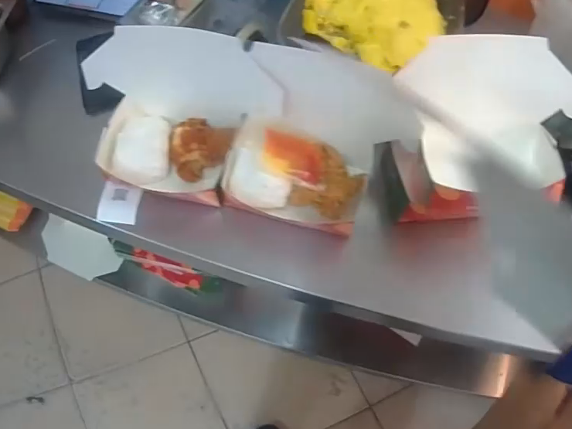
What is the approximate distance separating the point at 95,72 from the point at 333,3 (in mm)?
399

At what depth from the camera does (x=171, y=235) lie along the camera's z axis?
62.8 centimetres

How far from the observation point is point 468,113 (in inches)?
23.24

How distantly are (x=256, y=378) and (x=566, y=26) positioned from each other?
3.915 feet

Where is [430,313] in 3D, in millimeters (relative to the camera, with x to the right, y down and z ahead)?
(188, 132, 597)

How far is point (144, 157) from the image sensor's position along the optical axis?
0.638 meters

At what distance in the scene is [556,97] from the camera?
556 millimetres

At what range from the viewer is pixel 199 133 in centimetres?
64.8

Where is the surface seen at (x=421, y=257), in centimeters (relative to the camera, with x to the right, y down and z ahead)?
(18.2, 6.0, 62.3)

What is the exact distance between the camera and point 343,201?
24.16 inches

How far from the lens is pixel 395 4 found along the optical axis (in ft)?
2.294

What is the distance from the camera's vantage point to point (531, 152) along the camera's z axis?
59.8cm

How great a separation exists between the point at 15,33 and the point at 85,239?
0.708m

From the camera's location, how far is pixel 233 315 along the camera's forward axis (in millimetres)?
1299

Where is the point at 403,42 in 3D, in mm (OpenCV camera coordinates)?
(182, -266, 689)
